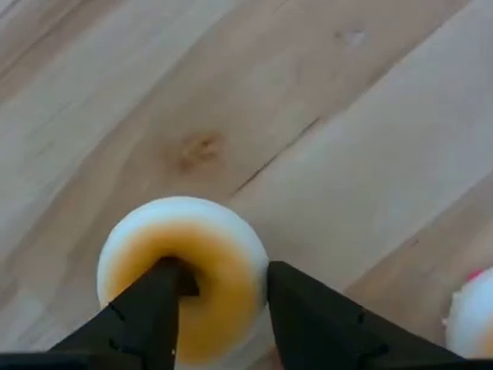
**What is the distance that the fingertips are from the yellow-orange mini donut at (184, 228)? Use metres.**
0.019

